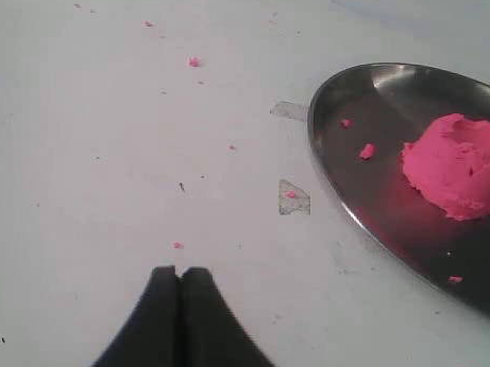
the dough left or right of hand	right
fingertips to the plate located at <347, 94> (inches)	13.4
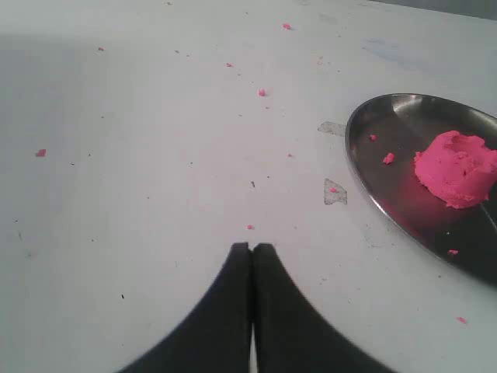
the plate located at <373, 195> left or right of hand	right
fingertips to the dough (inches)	10.9
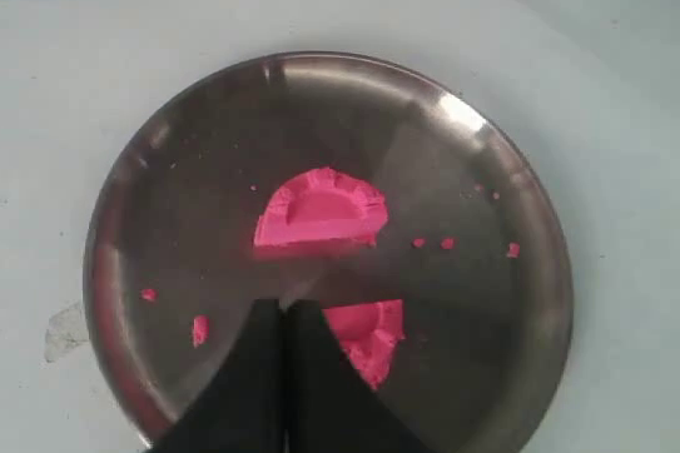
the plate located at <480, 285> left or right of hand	right
